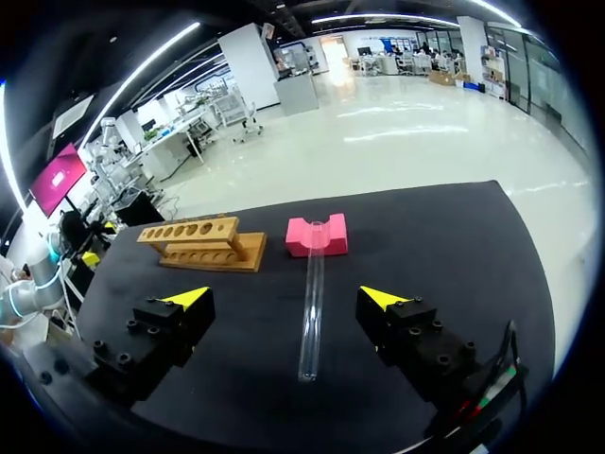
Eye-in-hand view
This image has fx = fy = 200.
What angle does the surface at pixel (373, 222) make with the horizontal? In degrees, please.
~0°

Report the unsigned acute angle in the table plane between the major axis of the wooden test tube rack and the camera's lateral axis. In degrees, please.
~5°

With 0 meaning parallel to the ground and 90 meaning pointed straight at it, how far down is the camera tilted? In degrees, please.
~45°

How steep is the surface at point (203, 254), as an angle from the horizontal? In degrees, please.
~5°

